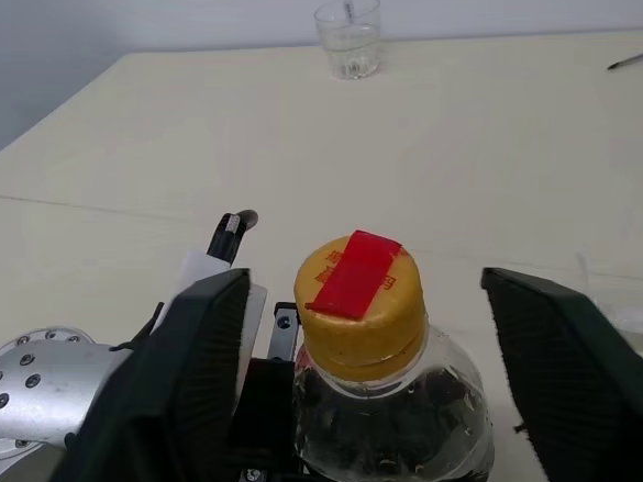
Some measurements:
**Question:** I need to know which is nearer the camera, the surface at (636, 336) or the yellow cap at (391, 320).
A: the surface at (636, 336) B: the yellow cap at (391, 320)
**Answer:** B: the yellow cap at (391, 320)

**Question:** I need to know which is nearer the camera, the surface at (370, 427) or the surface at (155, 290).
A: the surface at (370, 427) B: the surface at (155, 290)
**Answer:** A: the surface at (370, 427)

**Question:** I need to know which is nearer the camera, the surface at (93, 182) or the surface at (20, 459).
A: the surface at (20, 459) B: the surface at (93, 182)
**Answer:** A: the surface at (20, 459)

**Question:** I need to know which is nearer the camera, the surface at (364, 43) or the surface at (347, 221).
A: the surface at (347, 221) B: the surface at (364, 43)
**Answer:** A: the surface at (347, 221)

